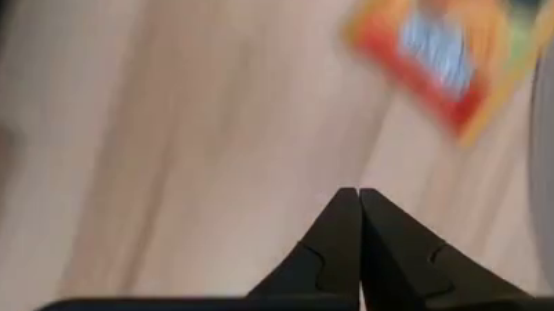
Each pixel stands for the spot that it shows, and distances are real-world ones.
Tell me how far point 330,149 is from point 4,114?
0.354 ft

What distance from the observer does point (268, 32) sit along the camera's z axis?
149 mm

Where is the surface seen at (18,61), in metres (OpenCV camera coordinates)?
(-0.082, -0.030, 0.148)

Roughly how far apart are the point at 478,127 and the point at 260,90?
0.267 ft

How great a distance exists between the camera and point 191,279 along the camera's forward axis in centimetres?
16.7

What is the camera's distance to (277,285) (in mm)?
63

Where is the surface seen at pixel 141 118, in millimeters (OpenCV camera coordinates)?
(-45, -13, 154)

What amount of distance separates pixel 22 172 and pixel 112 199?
0.030 meters

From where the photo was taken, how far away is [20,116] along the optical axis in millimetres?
152

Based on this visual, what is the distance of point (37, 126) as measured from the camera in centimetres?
15.3

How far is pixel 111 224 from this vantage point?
0.161m

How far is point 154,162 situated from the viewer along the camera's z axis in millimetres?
157

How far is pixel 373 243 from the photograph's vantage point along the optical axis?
0.080 meters

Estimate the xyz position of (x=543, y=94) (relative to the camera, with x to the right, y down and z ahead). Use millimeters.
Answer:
(100, -23, 158)

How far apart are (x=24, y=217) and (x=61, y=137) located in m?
0.031

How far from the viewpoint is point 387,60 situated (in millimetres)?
151

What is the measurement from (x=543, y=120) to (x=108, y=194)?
0.527 feet

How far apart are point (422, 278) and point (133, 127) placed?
0.117 metres
